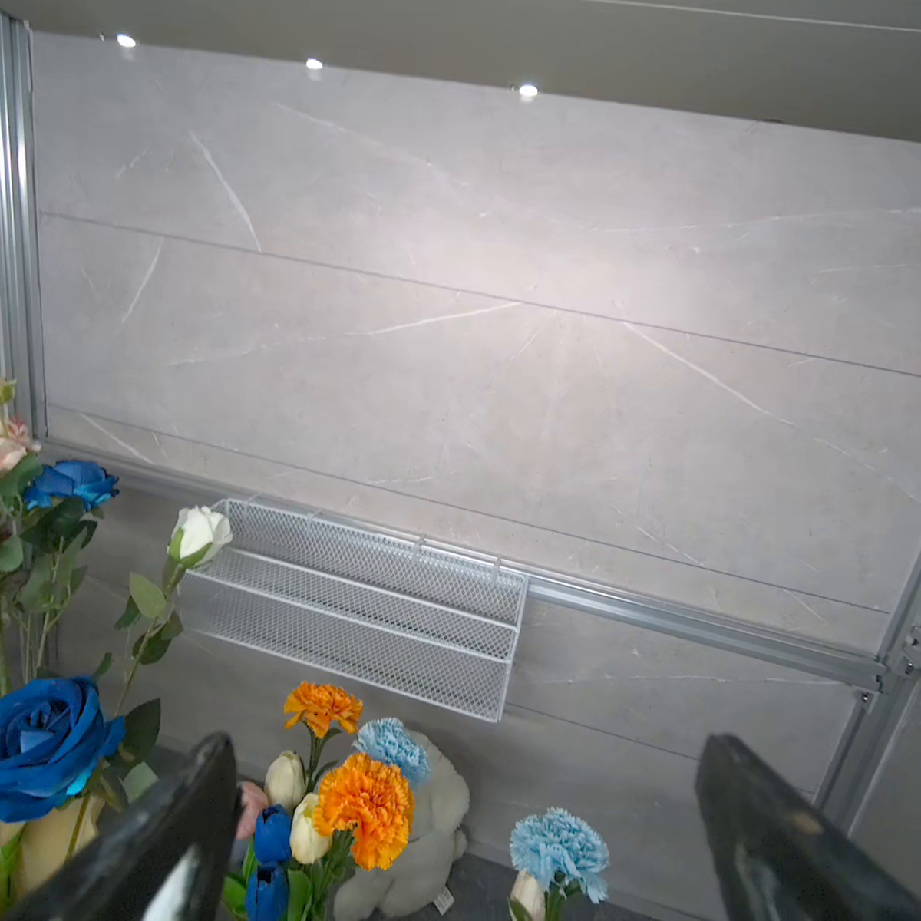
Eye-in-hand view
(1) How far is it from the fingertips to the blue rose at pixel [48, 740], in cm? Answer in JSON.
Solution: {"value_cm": 31.0}
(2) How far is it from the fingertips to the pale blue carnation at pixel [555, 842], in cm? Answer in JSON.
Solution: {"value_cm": 36.1}
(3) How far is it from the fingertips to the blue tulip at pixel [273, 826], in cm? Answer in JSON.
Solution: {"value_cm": 41.7}
